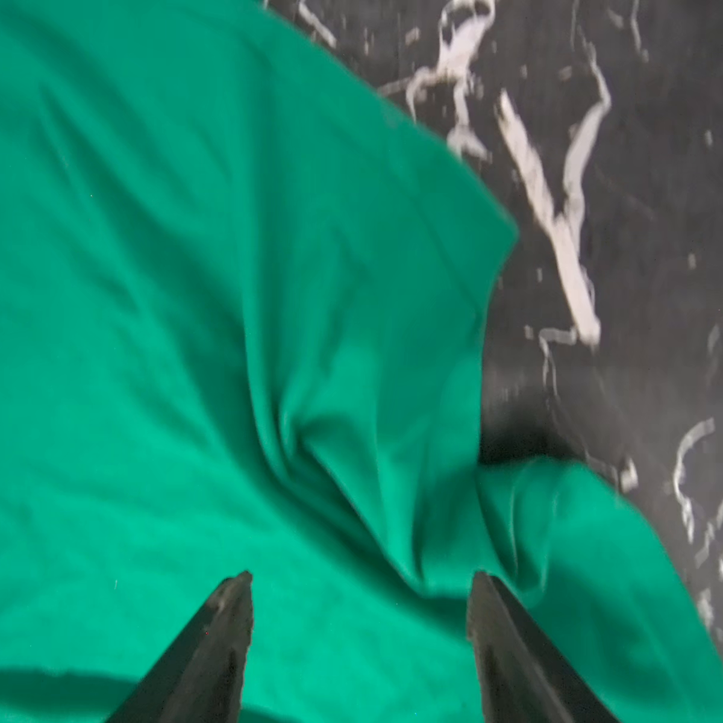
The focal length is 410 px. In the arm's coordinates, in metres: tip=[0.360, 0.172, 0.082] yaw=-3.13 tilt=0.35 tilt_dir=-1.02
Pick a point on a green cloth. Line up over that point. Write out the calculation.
Green cloth: at (151, 262)
Where the gripper would land: (394, 477)
Offset right in the image ~ -0.098 m
Offset up in the image ~ 0.076 m
Image right, in the arm's axes = (cos(yaw), sin(yaw)) = (cos(-3.13), sin(-3.13)) = (-1.000, -0.012)
Image up, in the arm's axes = (-sin(yaw), cos(yaw)) = (0.012, -1.000)
Move = offset right * image right + offset up * image up = -0.098 * (-1.000, -0.012) + 0.076 * (0.012, -1.000) = (0.099, -0.075) m
Target = tip + move = (0.360, 0.172) + (0.099, -0.075) = (0.459, 0.097) m
Distance to move = sqrt(0.099**2 + (-0.075)**2) = 0.124 m
Already lined up (within 0.02 m)? 0.124 >= 0.02, so no
